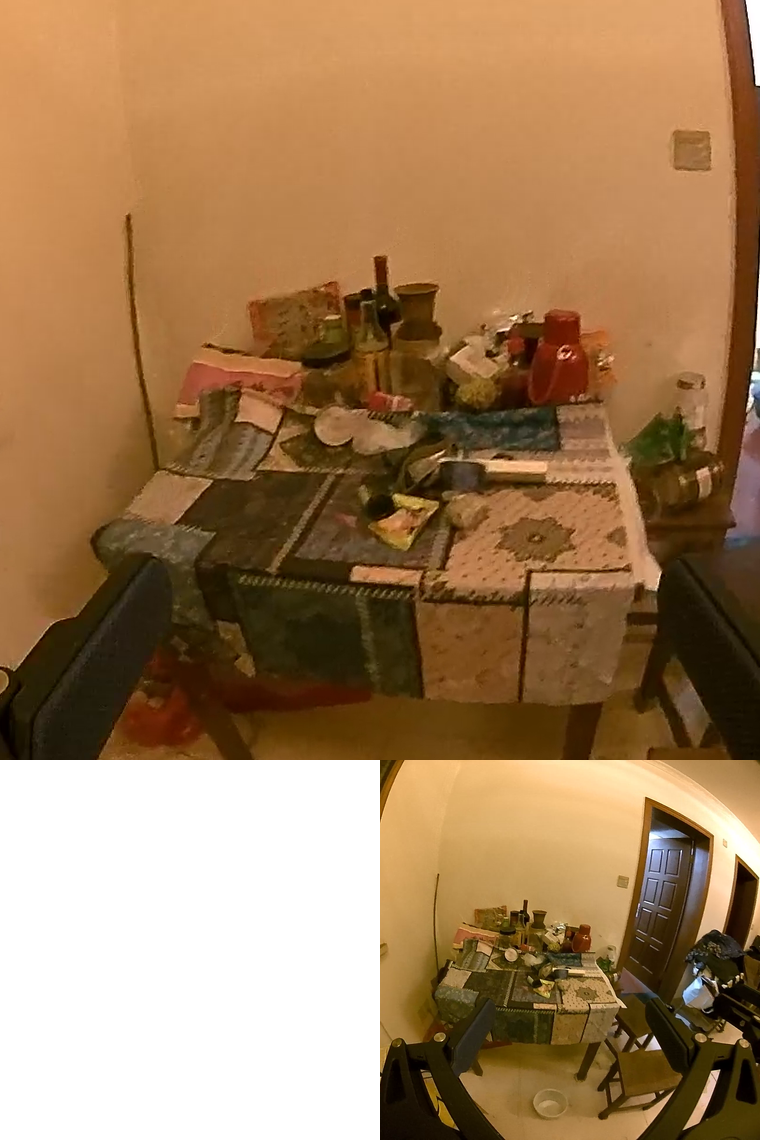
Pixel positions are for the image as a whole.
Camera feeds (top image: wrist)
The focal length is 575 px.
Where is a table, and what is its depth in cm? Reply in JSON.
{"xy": [567, 623], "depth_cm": 60.4}
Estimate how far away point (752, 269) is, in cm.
107.4
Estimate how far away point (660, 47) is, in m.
0.94
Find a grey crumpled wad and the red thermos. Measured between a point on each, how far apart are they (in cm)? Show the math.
Grey crumpled wad: at (465, 510), depth ~ 70.6 cm
Red thermos: at (557, 366), depth ~ 91.0 cm
Offset across the image ~ 25.8 cm
Depth offset = 91.0 - 70.6 = 20.4 cm
Total distance = sqrt(offset across the image**2 + depth offset**2) = sqrt(25.8**2 + 20.4**2) = 32.9 cm
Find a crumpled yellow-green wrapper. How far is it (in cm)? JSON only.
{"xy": [400, 517], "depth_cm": 73.0}
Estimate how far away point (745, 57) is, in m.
0.90
